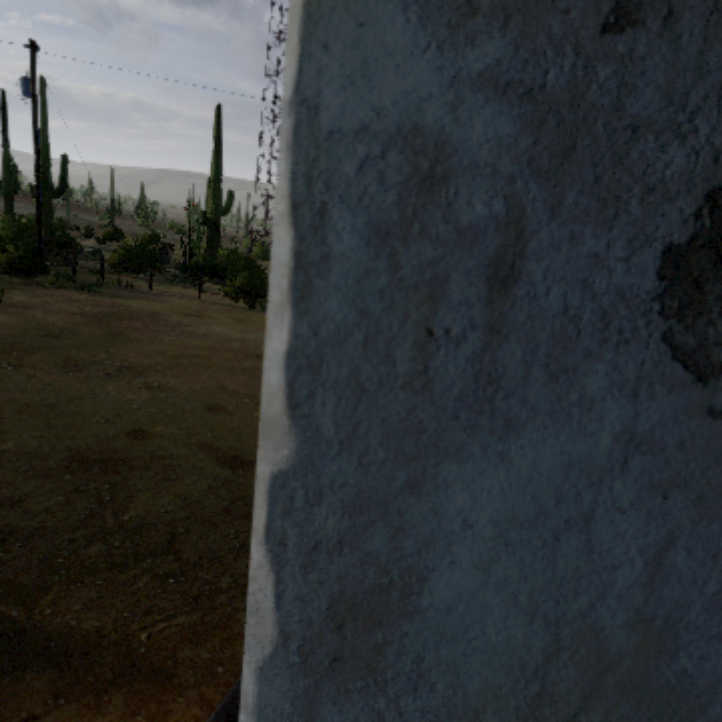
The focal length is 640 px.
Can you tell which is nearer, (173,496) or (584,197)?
(584,197)

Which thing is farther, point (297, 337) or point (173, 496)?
point (173, 496)

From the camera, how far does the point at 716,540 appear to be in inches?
25.4

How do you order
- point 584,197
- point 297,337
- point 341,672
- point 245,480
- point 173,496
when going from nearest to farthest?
point 584,197, point 297,337, point 341,672, point 173,496, point 245,480

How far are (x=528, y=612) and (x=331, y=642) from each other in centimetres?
26

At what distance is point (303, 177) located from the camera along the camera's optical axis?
28.4 inches

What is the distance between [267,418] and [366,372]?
138 millimetres

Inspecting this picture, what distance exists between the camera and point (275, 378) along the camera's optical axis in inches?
30.1

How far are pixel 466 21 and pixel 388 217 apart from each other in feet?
0.62

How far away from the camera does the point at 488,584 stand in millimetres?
724

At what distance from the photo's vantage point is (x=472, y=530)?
2.36 feet

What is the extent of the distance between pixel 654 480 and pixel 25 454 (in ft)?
30.4

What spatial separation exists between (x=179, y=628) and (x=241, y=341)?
45.2 feet

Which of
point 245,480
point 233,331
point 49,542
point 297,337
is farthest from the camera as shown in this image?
point 233,331

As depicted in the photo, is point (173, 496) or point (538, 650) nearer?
point (538, 650)

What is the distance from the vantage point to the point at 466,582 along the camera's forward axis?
73 cm

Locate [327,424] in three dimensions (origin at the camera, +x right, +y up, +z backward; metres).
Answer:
(-0.04, -0.08, -0.75)

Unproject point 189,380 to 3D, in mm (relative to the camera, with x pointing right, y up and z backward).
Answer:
(-3514, -467, -13470)

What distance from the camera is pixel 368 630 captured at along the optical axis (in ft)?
2.55

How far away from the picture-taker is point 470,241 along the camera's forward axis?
0.68 meters

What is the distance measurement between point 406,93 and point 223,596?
225 inches

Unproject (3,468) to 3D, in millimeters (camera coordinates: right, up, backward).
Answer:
(-4429, -1371, -8030)

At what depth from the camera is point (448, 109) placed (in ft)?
2.20
